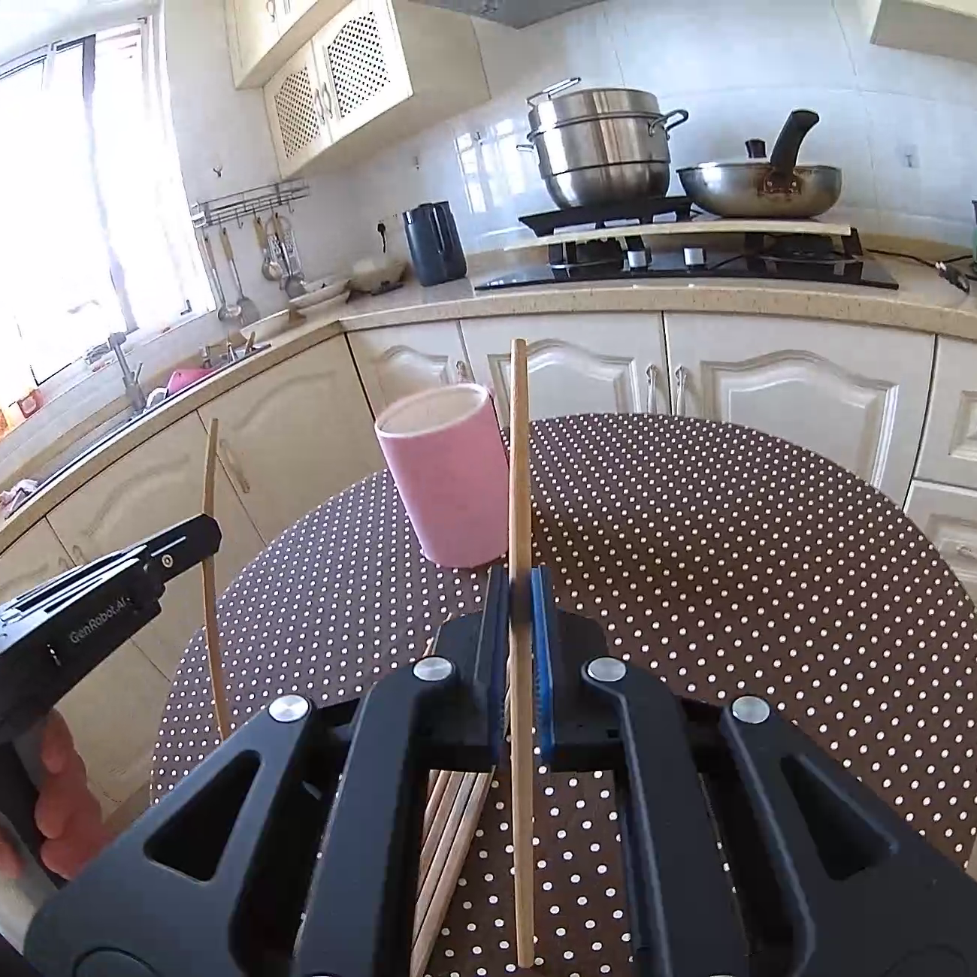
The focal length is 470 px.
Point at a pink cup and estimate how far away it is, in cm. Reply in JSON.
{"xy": [443, 446], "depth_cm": 28.4}
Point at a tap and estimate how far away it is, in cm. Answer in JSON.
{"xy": [134, 391], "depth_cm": 98.5}
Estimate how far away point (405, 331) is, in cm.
97.7
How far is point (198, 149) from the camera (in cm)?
103.3
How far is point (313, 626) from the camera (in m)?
0.30
